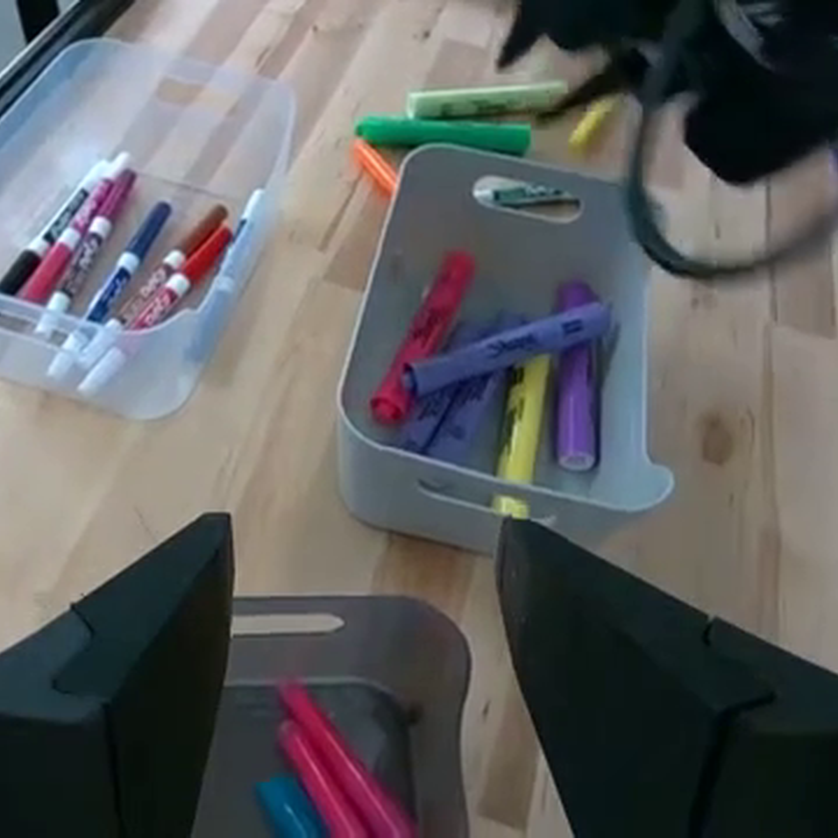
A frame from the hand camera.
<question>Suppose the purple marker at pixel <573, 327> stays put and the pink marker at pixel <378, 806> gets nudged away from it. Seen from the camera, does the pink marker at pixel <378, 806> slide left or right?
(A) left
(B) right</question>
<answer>(A)</answer>
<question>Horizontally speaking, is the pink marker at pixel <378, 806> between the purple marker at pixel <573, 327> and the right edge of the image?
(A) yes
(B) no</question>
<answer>(B)</answer>
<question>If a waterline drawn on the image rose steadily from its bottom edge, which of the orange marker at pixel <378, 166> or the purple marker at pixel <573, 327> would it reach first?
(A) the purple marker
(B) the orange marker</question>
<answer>(A)</answer>
